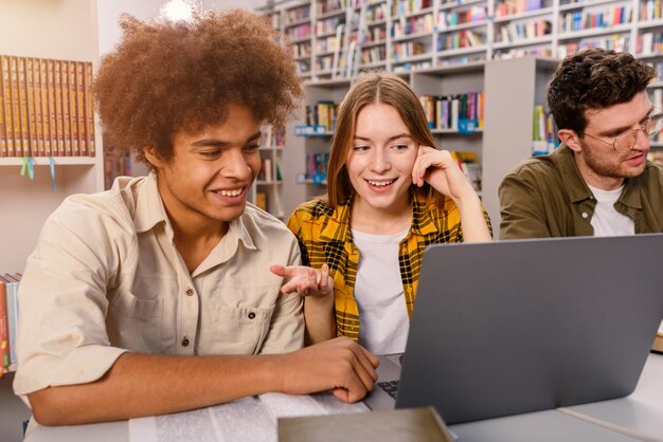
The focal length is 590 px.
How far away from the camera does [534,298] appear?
2.34 feet

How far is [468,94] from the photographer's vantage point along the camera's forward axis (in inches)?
154

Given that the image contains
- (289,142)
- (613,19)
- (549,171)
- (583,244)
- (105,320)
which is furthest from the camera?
(613,19)

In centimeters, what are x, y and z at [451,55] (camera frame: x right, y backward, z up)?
(178, -868, 245)

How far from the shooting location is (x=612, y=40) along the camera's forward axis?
693cm

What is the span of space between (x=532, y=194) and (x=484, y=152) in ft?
6.13

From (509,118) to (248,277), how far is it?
267cm

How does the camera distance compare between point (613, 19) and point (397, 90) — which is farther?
point (613, 19)

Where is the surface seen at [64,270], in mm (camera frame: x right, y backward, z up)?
(-427, -936, -79)

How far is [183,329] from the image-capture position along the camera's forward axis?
3.77 feet

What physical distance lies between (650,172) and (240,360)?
159cm

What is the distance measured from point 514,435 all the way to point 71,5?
211 cm

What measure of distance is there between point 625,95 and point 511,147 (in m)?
1.75

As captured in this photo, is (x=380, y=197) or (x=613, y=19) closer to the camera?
(x=380, y=197)

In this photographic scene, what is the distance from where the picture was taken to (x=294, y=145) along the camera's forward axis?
491 cm

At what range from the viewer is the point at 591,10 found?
722cm

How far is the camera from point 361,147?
159cm

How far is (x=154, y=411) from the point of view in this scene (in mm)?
829

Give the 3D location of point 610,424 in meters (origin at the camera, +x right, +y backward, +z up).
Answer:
(0.39, -0.82, -0.29)

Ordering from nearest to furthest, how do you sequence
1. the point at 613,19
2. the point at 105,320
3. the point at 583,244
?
the point at 583,244 → the point at 105,320 → the point at 613,19

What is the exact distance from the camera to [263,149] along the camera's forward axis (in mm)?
6309

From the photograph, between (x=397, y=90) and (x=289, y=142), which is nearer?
(x=397, y=90)

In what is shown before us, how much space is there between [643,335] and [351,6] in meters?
9.27
